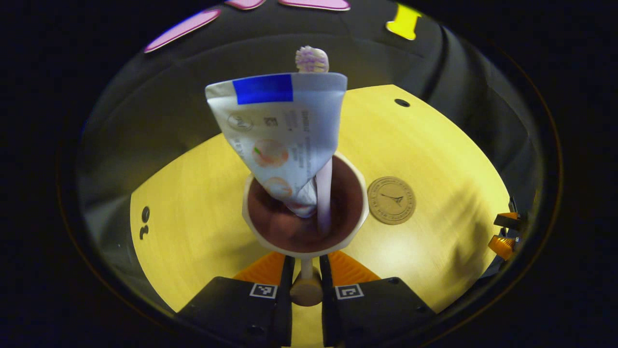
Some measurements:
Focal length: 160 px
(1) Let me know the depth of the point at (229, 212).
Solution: Roughly 0.232 meters.
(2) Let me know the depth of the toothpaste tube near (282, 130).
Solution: Roughly 0.051 meters.
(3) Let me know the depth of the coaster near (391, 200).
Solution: Roughly 0.222 meters.
